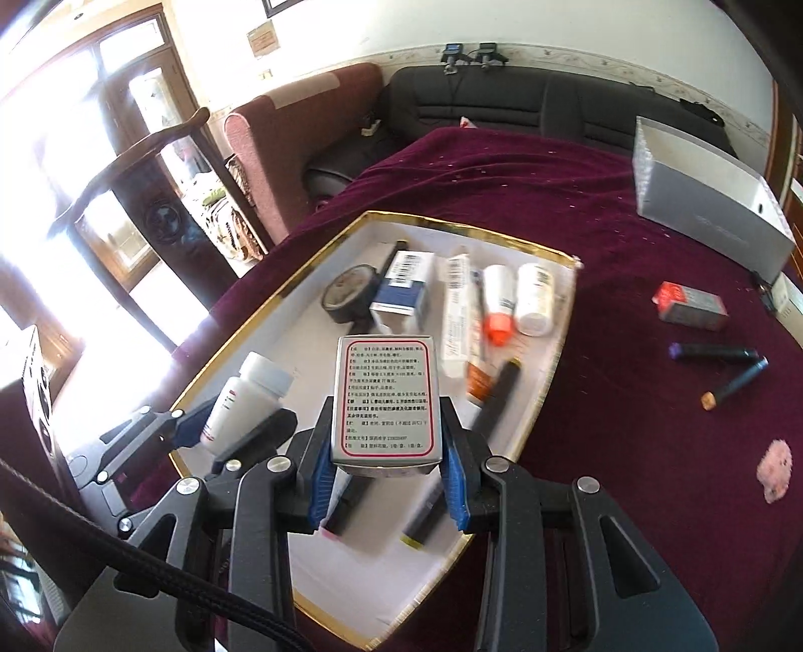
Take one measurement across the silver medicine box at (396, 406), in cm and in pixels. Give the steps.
Actual size ≈ 3.4 cm
Endpoints: (333, 406), (439, 406)
Size in the image = 439 − 333 = 106 px
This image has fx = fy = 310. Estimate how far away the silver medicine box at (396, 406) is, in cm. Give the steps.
Distance from the camera = focal length × actual size / size in the image = 310 × 3.4 / 106 = 9.9 cm
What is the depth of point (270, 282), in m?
0.335
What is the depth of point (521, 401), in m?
0.202
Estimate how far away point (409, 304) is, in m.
0.235
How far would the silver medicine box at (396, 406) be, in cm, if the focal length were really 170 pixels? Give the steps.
Distance from the camera = focal length × actual size / size in the image = 170 × 3.4 / 106 = 5.5 cm
